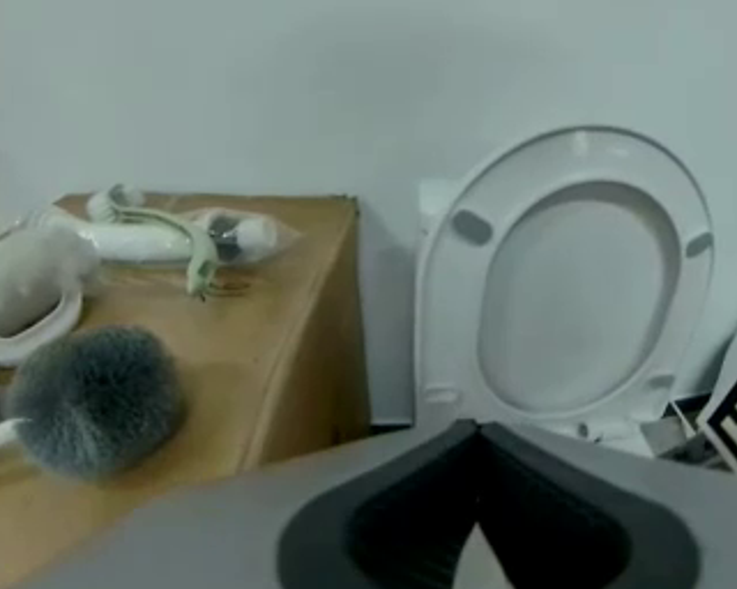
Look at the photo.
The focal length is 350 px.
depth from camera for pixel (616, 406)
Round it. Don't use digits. Thirty-eight centimetres
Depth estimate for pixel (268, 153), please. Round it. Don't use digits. Fifty-one centimetres
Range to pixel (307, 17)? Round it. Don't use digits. Forty centimetres
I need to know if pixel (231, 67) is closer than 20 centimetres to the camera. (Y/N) N
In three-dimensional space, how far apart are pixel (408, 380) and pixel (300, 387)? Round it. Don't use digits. Forty-eight centimetres
